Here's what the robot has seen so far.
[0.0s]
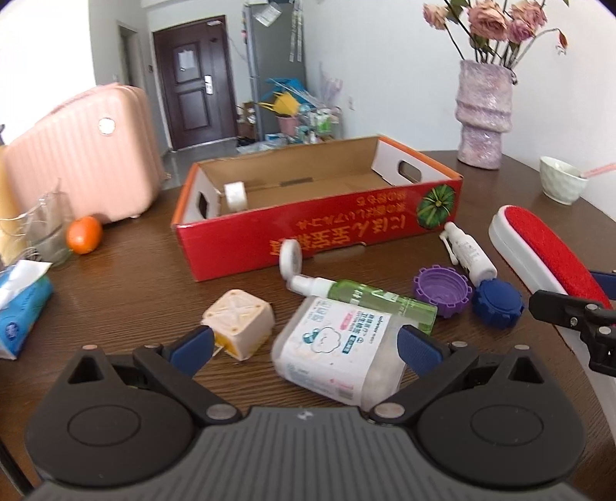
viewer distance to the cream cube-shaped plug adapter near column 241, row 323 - 0.204 meters
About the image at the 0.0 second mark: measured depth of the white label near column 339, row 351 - 0.167 meters
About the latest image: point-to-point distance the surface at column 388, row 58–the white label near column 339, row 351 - 1.463 meters
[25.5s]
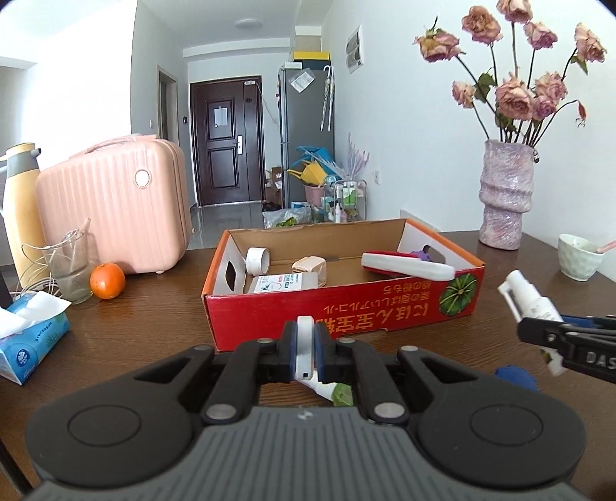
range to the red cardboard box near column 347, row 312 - 0.295 meters
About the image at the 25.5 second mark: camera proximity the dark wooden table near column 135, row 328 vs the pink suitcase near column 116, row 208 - the dark wooden table
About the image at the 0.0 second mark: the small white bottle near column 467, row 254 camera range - 0.264 meters
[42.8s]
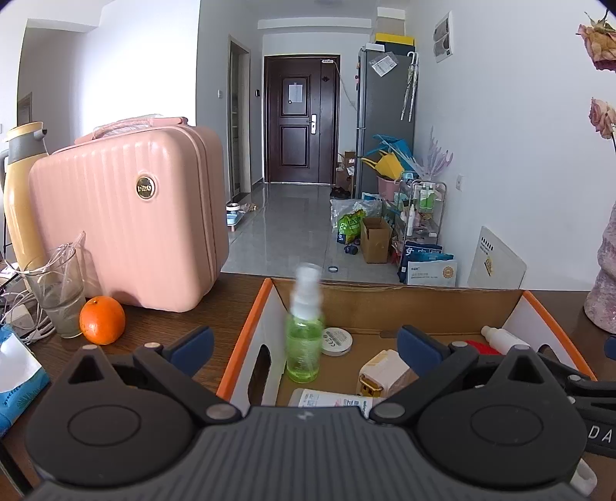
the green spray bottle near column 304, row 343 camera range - 0.245 meters
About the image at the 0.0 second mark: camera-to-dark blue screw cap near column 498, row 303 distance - 0.214 meters
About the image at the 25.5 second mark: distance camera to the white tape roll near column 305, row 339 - 0.127 meters
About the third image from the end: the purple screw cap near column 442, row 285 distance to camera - 0.239 meters
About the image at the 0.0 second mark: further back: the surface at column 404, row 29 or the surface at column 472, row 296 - the surface at column 404, row 29
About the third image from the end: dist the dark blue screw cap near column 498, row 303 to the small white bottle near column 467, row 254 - 0.067 meters
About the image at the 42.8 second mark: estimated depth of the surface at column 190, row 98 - 2.135 meters
